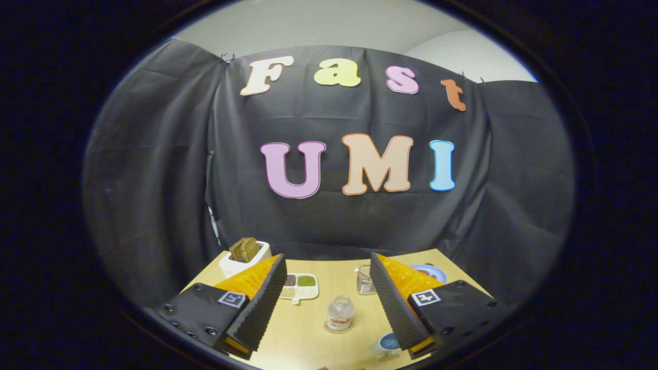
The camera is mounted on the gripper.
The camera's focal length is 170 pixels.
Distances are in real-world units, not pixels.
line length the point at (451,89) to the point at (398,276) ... 1209 millimeters
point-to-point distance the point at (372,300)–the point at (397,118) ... 869 millimeters
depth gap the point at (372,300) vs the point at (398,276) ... 334 millimeters
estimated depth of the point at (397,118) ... 693 millimeters
